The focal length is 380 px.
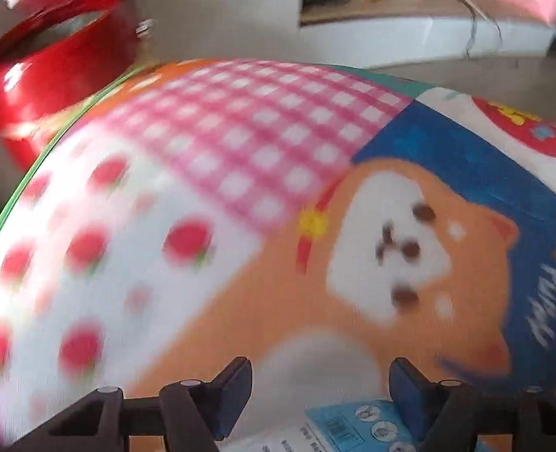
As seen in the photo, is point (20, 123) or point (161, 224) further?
point (20, 123)

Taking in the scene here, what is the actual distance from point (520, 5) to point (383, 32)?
1.06m

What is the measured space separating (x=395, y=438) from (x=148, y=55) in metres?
0.54

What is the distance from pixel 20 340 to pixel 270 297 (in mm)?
154

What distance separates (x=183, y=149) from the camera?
25.6 cm

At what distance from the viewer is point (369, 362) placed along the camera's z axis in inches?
7.00

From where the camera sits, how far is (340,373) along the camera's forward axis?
0.17m

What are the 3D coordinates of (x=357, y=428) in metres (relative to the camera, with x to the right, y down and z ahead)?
(0.036, 0.096, 0.158)

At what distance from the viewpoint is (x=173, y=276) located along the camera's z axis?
0.673 ft

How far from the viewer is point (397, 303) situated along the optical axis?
197mm

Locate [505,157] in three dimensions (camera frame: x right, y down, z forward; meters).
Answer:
(0.184, -0.062, 0.267)

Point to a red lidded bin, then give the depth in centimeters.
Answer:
(60, 52), 36.0 centimeters

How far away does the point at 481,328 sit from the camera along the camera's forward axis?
0.19m

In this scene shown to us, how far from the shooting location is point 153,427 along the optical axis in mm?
83

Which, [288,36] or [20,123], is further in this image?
[288,36]

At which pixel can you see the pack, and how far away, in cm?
(343, 436), 15.6 cm

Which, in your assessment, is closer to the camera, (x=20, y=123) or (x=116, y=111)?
(x=116, y=111)

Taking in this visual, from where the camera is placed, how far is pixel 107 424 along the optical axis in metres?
0.07

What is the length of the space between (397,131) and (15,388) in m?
0.31
